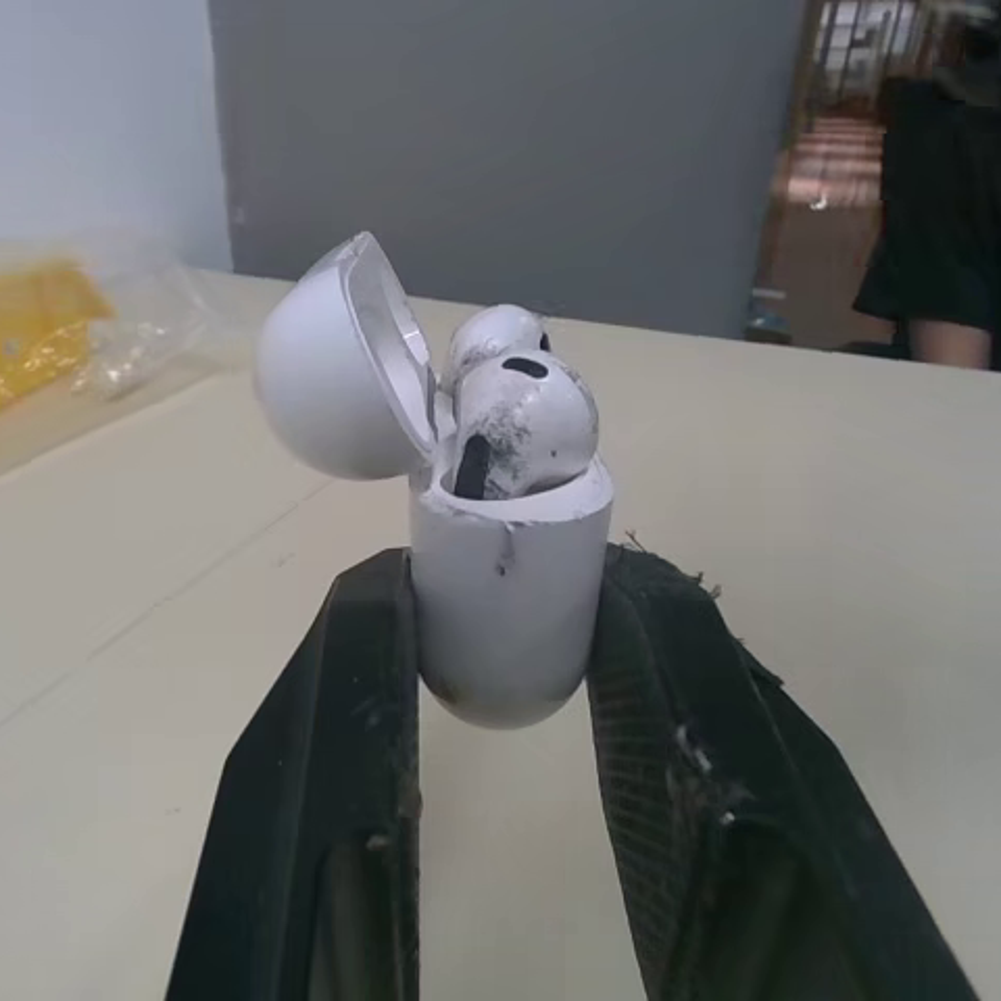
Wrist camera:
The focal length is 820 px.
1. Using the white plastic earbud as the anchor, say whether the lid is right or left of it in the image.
Left.
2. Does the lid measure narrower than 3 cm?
Yep.
